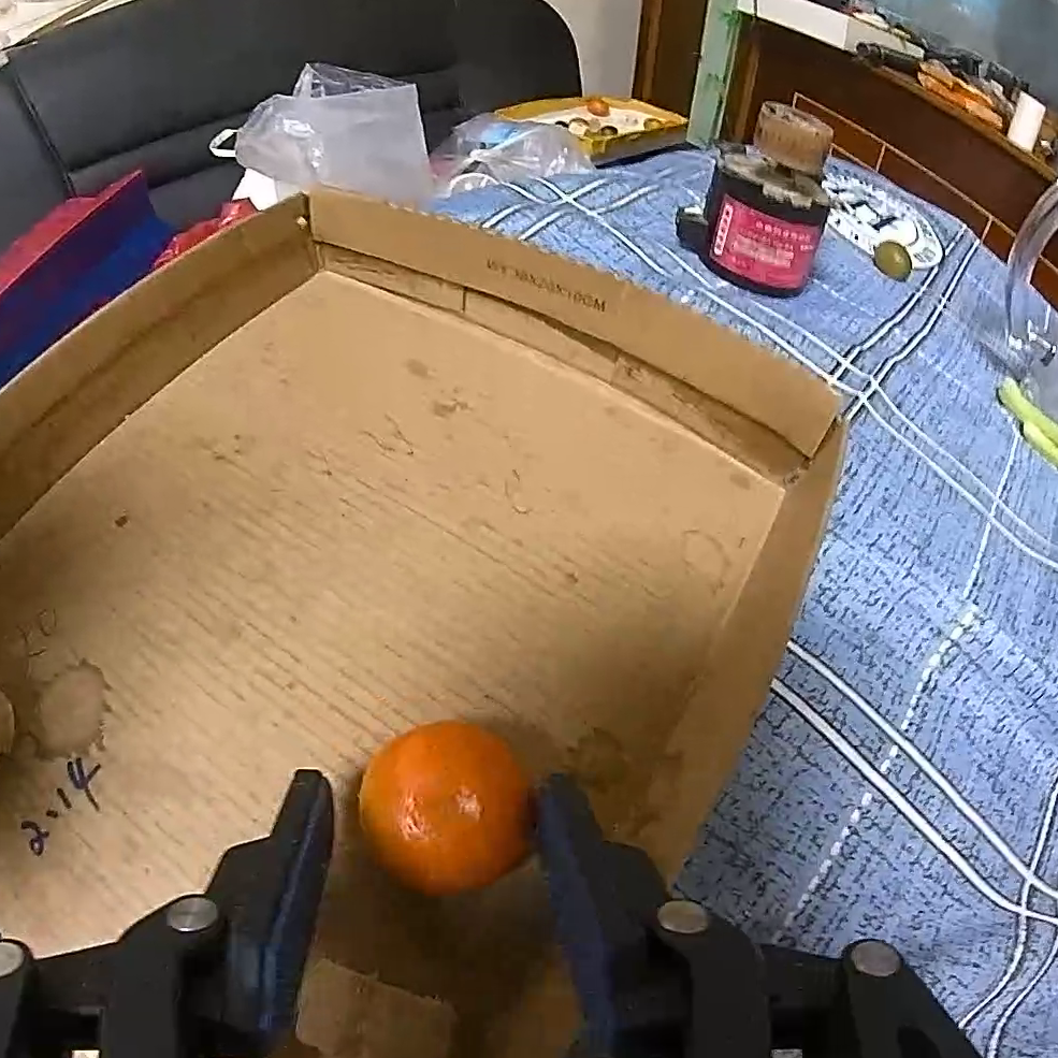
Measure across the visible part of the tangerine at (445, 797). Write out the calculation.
Actual span ~ 3.3 cm
Edges: (445, 720), (445, 895)
Span in the image = 895 - 720 = 175 px
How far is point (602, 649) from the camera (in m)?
0.155
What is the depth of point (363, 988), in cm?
11.5
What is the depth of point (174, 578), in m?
0.166
